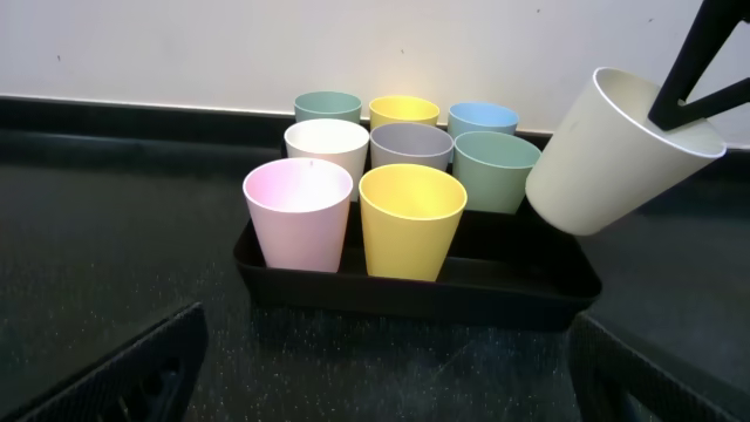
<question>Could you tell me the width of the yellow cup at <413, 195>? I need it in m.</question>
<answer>0.06</answer>
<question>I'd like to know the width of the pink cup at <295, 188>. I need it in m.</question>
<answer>0.06</answer>
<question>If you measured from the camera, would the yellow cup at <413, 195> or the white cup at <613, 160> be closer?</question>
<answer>white cup</answer>
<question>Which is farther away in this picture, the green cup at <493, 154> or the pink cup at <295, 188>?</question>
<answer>green cup</answer>
